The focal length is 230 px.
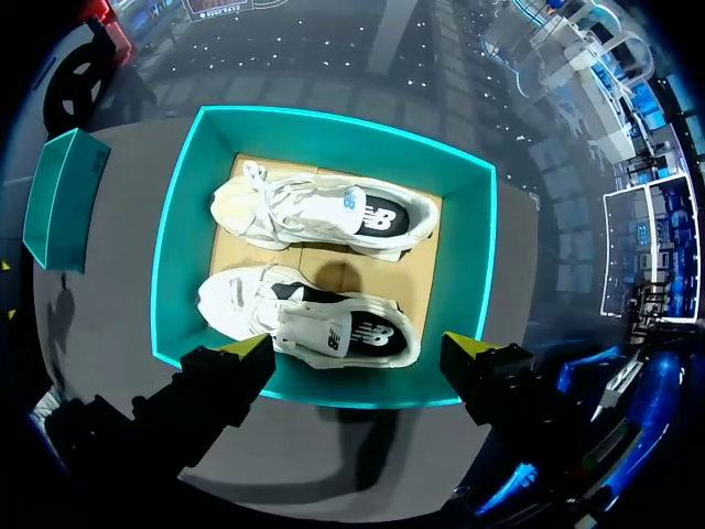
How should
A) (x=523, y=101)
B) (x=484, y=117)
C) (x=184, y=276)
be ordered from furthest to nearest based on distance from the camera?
(x=523, y=101) > (x=484, y=117) > (x=184, y=276)

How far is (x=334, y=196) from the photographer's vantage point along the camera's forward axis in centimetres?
26.2

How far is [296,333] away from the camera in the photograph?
0.230 meters

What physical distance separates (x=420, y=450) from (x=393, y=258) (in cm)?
42.0

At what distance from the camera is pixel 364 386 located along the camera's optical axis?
0.242m

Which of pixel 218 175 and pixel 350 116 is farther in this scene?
pixel 350 116

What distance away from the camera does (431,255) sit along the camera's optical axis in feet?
1.208

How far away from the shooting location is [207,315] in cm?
25.3

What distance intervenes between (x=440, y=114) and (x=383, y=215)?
291 millimetres

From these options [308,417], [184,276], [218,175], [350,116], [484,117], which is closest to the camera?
[184,276]

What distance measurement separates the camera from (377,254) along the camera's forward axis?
320mm

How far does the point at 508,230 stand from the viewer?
0.408m

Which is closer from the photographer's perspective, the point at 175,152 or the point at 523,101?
the point at 175,152

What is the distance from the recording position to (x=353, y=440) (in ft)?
1.100

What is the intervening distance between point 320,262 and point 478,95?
54.8cm

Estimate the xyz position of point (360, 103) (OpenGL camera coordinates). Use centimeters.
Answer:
(0.6, 28.0, -37.1)

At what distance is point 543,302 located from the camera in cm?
42.7

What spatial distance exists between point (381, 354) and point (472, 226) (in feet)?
0.646

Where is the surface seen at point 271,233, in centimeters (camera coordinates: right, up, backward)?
(-10.6, 2.6, -27.6)

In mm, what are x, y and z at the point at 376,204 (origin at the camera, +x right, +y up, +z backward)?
(25, 65, -301)

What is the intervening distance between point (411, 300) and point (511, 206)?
305mm

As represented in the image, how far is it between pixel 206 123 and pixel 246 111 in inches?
2.31

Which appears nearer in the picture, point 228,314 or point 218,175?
point 228,314
